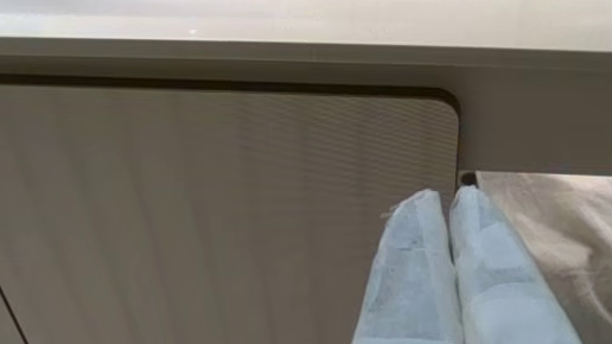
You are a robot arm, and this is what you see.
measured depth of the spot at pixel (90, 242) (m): 0.658
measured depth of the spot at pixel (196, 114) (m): 0.561
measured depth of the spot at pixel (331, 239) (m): 0.611
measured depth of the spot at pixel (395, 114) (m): 0.533
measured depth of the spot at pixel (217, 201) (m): 0.607
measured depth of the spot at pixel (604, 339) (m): 0.772
